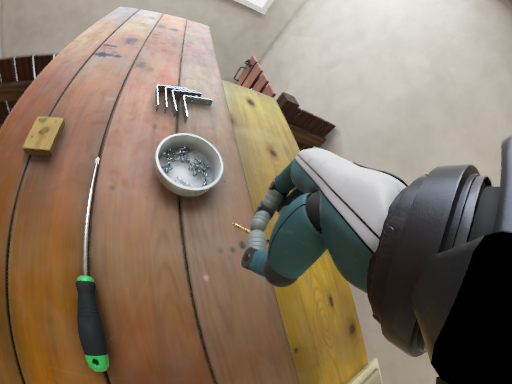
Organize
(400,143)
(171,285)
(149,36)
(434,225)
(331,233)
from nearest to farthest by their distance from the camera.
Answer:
(434,225) < (331,233) < (171,285) < (149,36) < (400,143)

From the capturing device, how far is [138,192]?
0.719 ft

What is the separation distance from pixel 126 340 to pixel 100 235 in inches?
4.52

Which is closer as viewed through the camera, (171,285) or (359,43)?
(171,285)

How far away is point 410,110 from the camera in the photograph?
81.7cm

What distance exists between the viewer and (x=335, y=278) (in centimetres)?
46.0

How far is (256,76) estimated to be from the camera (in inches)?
42.17

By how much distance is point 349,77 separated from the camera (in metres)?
1.14

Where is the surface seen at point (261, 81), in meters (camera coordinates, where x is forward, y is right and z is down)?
(1.023, 0.031, -0.628)

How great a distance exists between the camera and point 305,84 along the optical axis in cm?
150.2

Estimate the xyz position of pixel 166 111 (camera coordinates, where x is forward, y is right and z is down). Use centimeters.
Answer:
(30.7, -15.6, -14.0)

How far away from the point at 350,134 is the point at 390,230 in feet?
4.33

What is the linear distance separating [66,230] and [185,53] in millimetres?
525

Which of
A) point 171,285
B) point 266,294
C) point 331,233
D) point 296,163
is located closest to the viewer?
point 331,233

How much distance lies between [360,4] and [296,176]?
6.184 feet

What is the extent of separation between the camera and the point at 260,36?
5.832ft

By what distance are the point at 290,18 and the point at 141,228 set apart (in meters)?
2.46

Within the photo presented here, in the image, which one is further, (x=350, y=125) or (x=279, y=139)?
(x=350, y=125)

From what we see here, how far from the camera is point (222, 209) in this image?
274mm

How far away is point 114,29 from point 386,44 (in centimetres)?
145.9

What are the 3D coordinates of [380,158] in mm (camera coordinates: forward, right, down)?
(996, 719, -193)

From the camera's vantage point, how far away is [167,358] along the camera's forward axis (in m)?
0.14

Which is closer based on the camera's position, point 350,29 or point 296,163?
point 296,163
